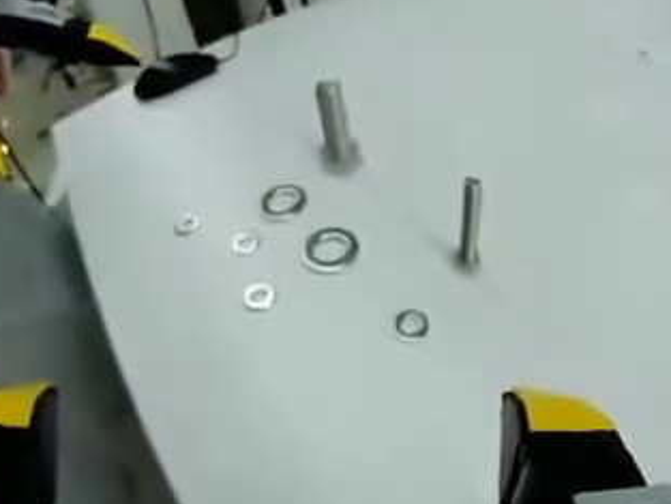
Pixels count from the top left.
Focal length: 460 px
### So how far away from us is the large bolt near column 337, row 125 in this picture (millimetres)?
313mm

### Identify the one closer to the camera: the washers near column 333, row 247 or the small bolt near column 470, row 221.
the small bolt

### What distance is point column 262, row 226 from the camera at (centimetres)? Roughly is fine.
31cm

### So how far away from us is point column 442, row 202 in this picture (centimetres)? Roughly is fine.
30cm

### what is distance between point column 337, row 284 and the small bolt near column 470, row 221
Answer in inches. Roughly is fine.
3in

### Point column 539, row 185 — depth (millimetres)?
294mm

